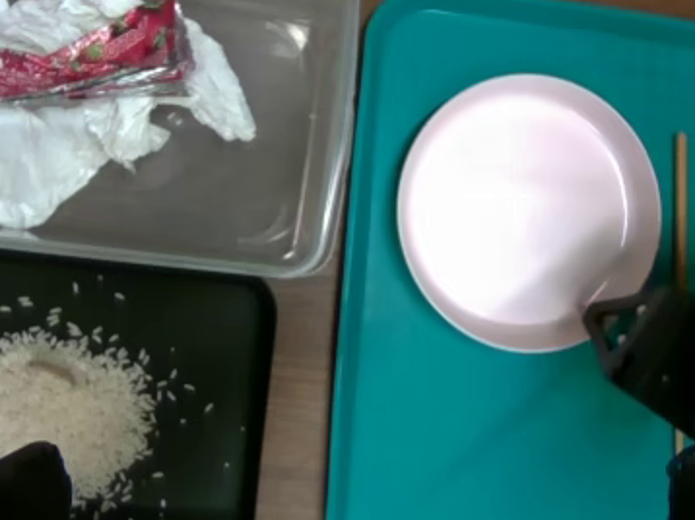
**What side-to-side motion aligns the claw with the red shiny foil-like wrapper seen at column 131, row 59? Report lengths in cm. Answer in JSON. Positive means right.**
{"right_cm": -14.0}

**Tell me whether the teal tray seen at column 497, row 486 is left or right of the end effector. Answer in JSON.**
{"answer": "right"}

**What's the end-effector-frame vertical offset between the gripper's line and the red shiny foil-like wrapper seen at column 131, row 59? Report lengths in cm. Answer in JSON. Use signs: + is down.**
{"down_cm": -1.5}

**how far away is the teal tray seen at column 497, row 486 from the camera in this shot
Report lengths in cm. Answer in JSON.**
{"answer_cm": 43.5}

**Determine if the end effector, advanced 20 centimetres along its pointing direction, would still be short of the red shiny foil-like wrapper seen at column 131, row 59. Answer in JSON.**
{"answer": true}

